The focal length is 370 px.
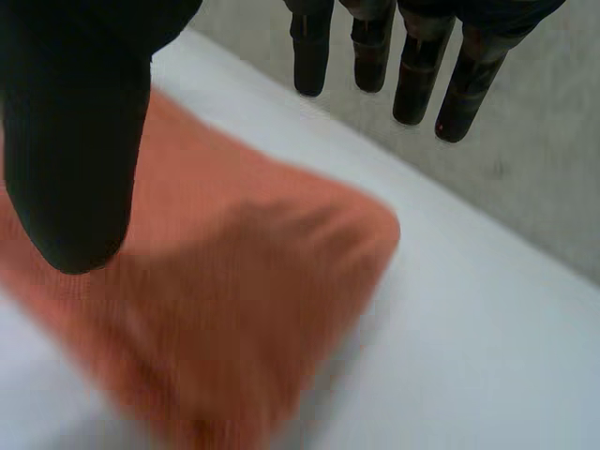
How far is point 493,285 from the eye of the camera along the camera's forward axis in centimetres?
42.7

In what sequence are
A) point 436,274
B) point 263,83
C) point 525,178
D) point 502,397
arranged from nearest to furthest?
point 502,397 < point 436,274 < point 525,178 < point 263,83

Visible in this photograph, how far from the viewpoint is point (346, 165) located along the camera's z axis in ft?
1.825

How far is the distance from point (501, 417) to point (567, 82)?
45.8 cm

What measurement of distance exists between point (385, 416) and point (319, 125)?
0.485m

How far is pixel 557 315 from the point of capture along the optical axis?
42.1 centimetres

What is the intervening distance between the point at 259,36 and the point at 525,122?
20.41 inches

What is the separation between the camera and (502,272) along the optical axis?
0.457 m

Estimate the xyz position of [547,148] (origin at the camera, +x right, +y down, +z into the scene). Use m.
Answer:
(0.362, -0.106, 0.528)

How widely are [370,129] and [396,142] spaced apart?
5.2 centimetres

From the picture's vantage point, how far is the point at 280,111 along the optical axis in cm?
61.9

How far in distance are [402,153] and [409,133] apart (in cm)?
3.5

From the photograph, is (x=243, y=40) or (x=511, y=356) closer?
(x=511, y=356)

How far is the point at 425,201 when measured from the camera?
550mm

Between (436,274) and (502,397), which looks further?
(436,274)

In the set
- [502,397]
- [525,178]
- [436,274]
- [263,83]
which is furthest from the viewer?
[263,83]

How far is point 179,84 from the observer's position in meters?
0.582

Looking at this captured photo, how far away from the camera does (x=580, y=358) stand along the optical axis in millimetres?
373

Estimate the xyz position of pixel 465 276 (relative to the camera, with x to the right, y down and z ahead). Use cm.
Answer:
(19.5, 6.3, 42.5)

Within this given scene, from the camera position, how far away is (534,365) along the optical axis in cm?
34.2

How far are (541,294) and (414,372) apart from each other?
25.2 centimetres

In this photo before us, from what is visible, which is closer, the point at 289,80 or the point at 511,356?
the point at 511,356

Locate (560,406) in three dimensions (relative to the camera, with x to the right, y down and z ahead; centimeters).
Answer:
(22.9, 16.0, 31.8)
